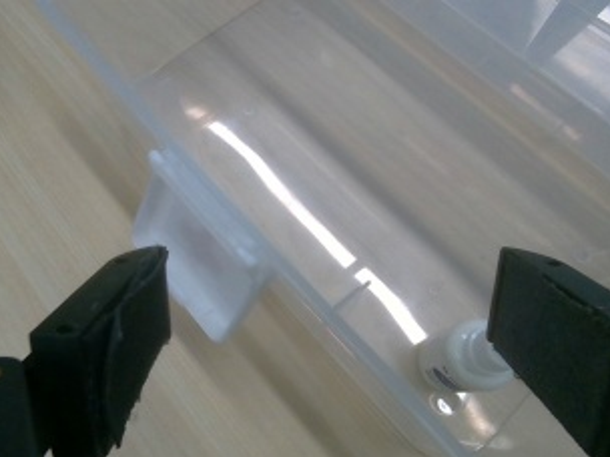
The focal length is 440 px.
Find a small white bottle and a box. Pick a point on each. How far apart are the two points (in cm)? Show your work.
Small white bottle: pixel (462, 365), depth ~ 18.0 cm
Box: pixel (396, 135), depth ~ 28.3 cm
Difference across the image ~ 12.0 cm
Depth difference = 28.3 - 18.0 = 10.3 cm
Straight-line distance = sqrt(difference across the image**2 + depth difference**2) = sqrt(12.0**2 + 10.3**2) = 15.8 cm
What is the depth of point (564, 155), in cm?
27.7
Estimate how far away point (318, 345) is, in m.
0.239
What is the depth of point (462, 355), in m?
0.180
